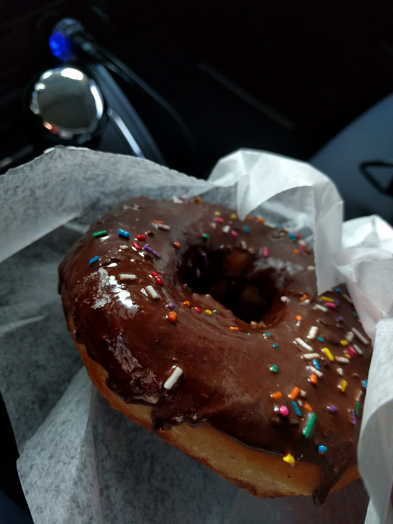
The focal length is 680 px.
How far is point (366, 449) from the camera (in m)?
0.287
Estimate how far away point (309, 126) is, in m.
0.550
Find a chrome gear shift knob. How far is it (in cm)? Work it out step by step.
Location: (67, 103)
Endpoints: (42, 73), (92, 134)
Apparent size = sqrt((92 - 42)^2 + (134 - 73)^2) = 79 px
Actual size: about 4.8 cm
Distance from the camera = focal length * actual size / apparent size = 680 * 4.8 / 79 = 41.3 cm
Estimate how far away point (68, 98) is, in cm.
41.5
